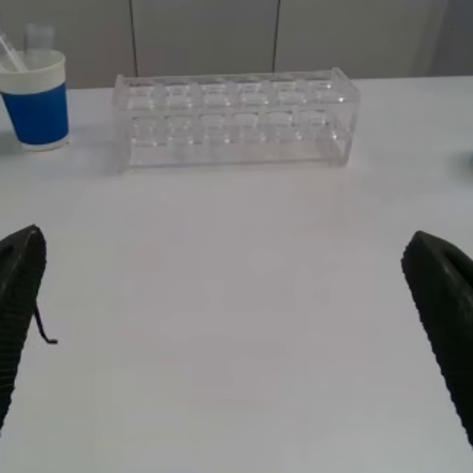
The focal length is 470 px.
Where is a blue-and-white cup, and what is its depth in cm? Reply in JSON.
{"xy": [31, 88], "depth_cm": 48.1}
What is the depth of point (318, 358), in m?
0.301
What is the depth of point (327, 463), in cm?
24.9
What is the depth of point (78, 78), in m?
1.337
